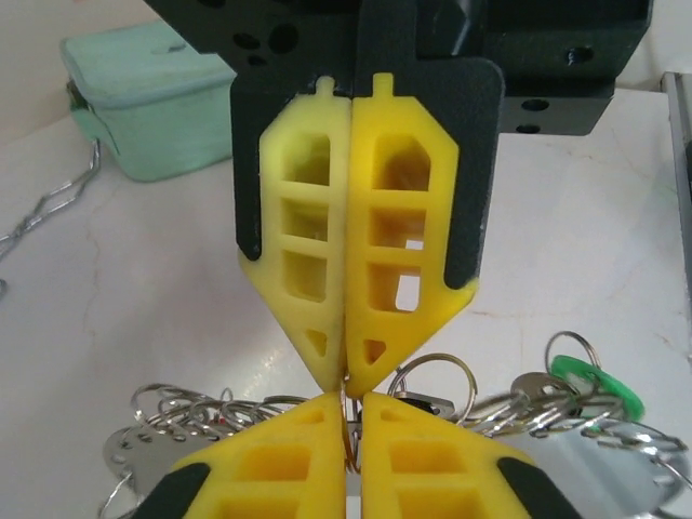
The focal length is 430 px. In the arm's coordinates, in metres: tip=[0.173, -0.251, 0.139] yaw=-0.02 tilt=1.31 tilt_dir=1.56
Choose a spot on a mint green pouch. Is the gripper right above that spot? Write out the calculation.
Mint green pouch: at (147, 96)
Where the gripper would land: (353, 417)
Offset right in the image: about -0.181 m
Offset up in the image: about 0.328 m
Image right, in the arm's axes = (cos(yaw), sin(yaw)) = (cos(-0.02), sin(-0.02)) = (1.000, -0.020)
Image up, in the arm's axes = (-sin(yaw), cos(yaw)) = (0.020, 1.000)
Move = offset right * image right + offset up * image up = -0.181 * (1.000, -0.020) + 0.328 * (0.020, 1.000) = (-0.174, 0.332) m
New position = tip + move = (0.173, -0.251) + (-0.174, 0.332) = (-0.001, 0.081) m
Distance to move = sqrt((-0.174)^2 + 0.332^2) = 0.375 m
Lined up (within 0.02 m)? 0.375 >= 0.02, so no
